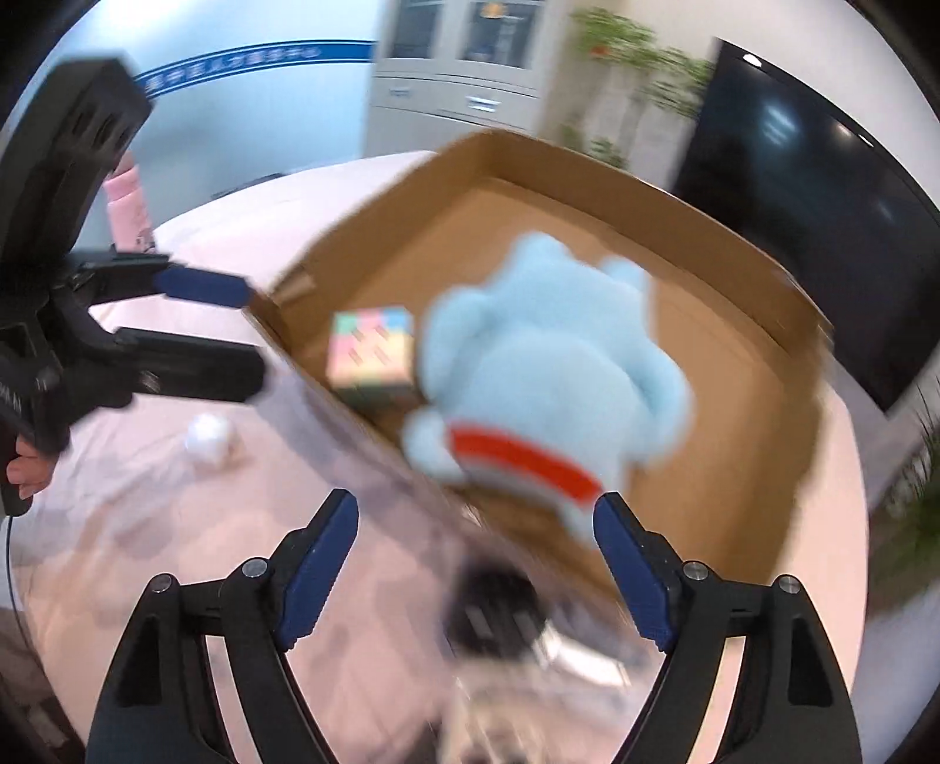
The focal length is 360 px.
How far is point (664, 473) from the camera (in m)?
0.244
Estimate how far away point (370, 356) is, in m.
0.224
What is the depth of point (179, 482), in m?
0.208
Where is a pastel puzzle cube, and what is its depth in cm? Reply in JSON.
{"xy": [370, 359], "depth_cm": 22.3}
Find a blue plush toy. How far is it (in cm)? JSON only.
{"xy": [546, 380], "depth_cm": 17.6}
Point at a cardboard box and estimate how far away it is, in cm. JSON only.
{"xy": [749, 341], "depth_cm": 28.9}
